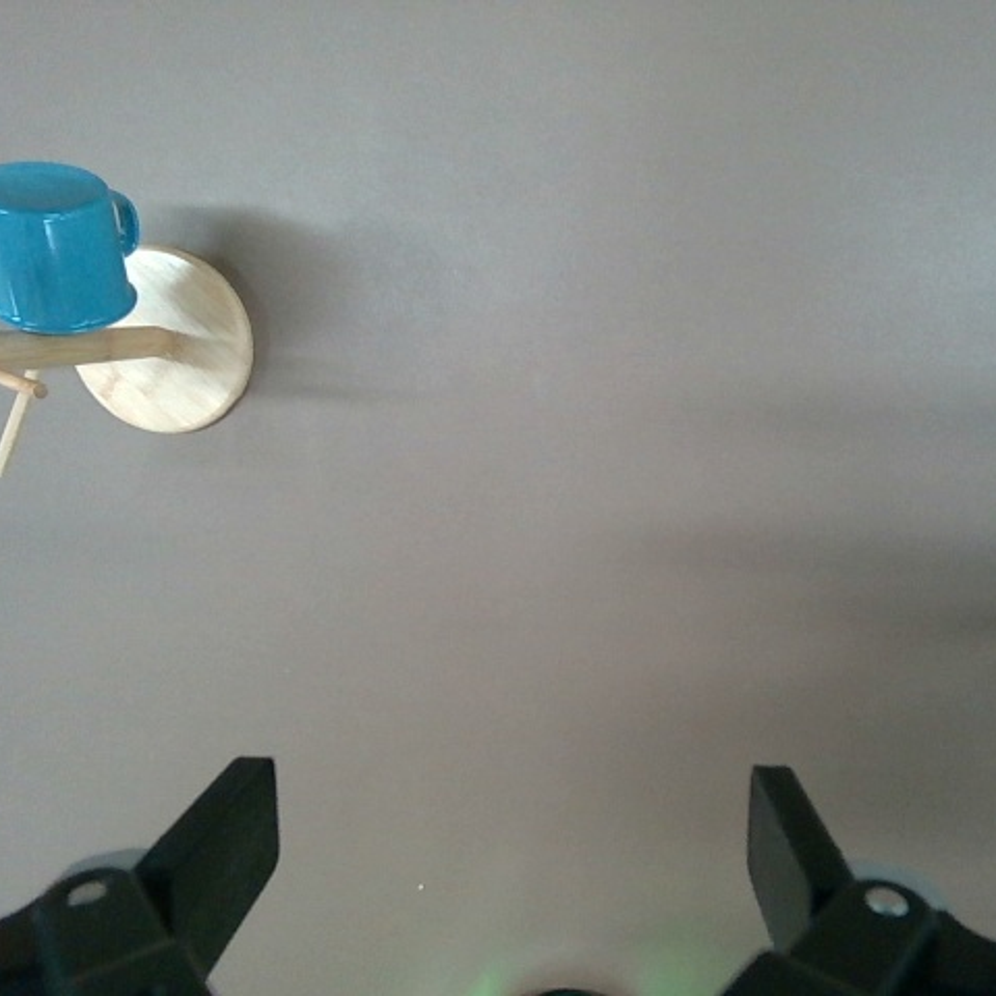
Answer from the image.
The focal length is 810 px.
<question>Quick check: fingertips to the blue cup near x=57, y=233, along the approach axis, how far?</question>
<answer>Approx. 26.9 cm.</answer>
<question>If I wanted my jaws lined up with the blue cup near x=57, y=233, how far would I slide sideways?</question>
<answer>Left 25.5 cm.</answer>
